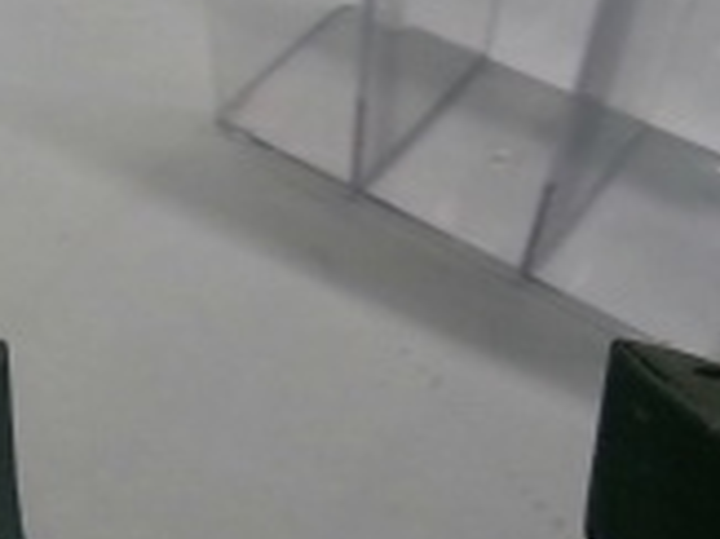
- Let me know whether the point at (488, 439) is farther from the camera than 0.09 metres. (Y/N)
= Y
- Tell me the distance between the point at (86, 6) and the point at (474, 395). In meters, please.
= 0.157
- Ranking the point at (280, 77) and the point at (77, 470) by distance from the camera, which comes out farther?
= point at (280, 77)
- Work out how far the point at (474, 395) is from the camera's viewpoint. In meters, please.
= 0.191
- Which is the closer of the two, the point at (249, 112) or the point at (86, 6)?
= point at (249, 112)
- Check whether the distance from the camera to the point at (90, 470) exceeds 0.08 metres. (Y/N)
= Y
